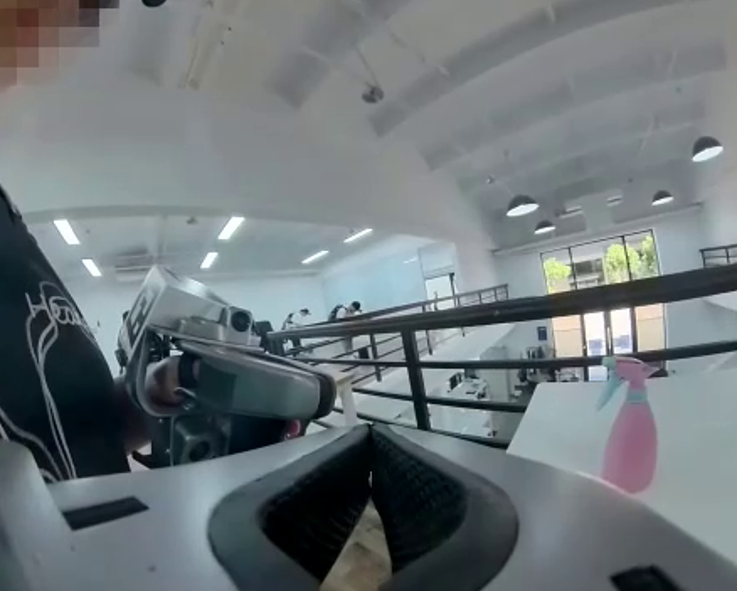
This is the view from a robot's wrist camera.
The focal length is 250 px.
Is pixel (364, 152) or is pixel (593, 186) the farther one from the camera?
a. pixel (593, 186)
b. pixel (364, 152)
a
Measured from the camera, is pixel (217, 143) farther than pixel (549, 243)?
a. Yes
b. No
b
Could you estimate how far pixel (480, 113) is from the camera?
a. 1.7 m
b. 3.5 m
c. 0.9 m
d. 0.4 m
b
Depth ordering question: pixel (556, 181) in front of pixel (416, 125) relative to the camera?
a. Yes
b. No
b
